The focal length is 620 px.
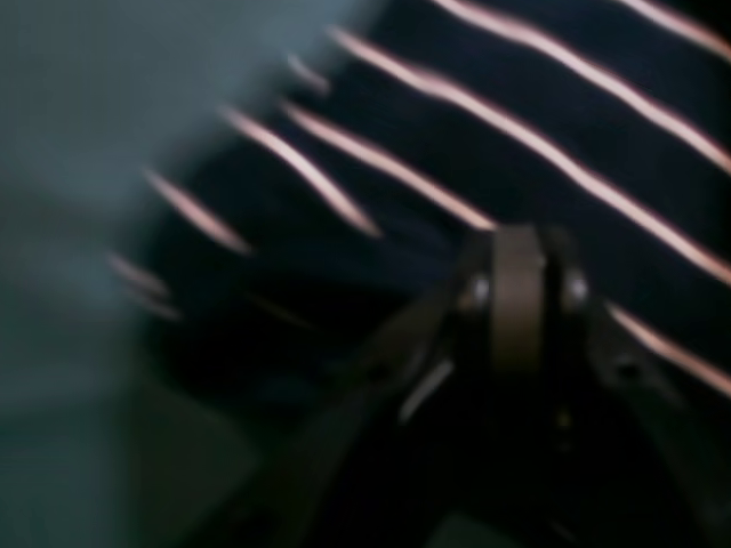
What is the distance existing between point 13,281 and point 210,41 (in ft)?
0.352

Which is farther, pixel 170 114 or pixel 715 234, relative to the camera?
pixel 170 114

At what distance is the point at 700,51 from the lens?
0.211 metres

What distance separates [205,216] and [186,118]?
0.122ft

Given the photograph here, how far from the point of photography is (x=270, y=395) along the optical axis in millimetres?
216

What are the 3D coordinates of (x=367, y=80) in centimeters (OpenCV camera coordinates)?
(0.3, -6.9, 23.5)

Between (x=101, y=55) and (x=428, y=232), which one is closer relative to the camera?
(x=428, y=232)

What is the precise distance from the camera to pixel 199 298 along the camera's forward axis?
9.04 inches

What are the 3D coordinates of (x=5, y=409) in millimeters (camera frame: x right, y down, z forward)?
(-115, 46, 235)

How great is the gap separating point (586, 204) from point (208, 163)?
0.133m

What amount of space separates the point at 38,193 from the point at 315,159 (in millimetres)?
96

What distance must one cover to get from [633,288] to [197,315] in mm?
148

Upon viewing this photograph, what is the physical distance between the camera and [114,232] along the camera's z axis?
24.2cm

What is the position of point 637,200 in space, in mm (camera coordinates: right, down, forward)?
(94, -26, 203)

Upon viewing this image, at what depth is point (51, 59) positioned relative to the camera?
10.36 inches

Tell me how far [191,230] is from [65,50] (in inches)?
3.31

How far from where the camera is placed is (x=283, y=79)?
0.242 m

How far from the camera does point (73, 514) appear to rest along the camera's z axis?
8.70 inches

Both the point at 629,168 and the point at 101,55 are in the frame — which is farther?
the point at 101,55

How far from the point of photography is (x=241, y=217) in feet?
0.765

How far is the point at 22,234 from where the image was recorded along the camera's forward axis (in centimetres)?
24.9
